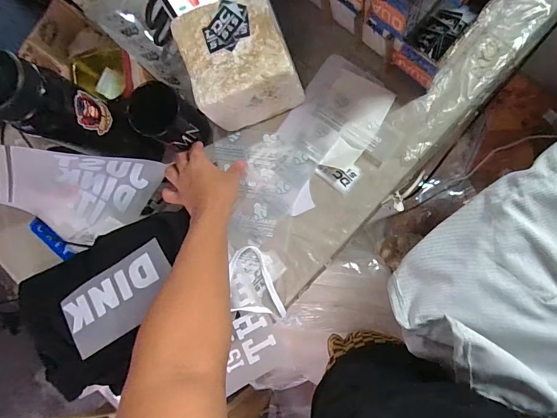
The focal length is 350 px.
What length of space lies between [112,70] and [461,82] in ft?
1.76

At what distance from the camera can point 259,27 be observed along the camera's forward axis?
19.37 inches

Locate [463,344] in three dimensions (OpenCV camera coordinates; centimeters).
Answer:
(19.3, 14.1, 34.0)

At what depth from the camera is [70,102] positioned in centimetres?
45.5

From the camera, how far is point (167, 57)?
2.112 feet

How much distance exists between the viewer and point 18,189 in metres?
0.63

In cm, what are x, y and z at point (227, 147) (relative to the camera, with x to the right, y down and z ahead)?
(-8.1, -10.0, 60.8)

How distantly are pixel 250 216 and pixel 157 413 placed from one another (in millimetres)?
349

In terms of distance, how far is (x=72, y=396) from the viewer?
585mm

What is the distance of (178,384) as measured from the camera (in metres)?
0.29

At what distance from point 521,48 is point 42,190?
0.78m

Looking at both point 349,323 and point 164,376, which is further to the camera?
point 349,323

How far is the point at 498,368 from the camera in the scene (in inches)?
12.97

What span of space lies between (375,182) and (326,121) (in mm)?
129

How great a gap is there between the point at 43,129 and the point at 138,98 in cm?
12.4

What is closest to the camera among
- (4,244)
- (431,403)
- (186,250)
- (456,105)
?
(431,403)

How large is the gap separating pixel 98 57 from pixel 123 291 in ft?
1.20

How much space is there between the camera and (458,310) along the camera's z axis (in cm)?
36.7

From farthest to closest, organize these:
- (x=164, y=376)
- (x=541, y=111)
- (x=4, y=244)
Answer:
(x=541, y=111), (x=4, y=244), (x=164, y=376)

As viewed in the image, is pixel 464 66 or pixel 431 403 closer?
pixel 431 403

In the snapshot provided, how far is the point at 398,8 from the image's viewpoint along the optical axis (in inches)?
16.57

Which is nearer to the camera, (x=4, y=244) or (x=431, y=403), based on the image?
(x=431, y=403)

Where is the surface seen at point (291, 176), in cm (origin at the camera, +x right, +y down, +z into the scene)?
(2.4, -5.0, 57.2)
